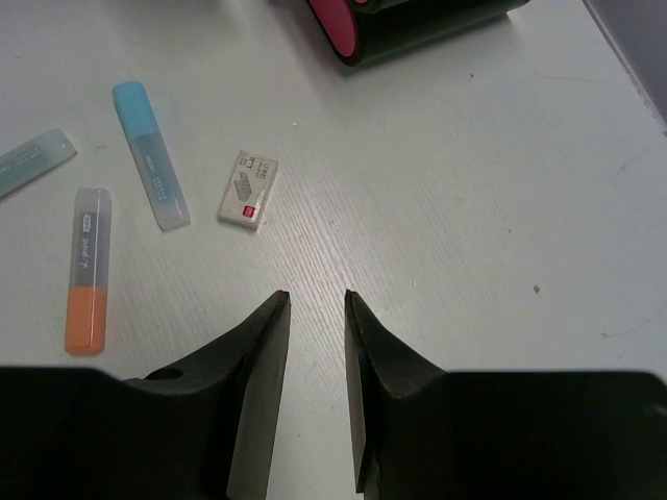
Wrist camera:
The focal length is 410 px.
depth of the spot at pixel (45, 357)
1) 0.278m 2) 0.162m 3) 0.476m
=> 1) 0.278m
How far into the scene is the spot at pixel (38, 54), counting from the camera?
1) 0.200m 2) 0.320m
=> 2) 0.320m
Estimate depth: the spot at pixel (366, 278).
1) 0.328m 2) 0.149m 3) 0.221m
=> 1) 0.328m
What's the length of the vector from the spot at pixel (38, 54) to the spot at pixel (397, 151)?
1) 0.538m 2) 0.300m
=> 2) 0.300m
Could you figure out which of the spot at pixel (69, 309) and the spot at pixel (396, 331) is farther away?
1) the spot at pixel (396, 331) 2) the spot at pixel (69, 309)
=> 1) the spot at pixel (396, 331)
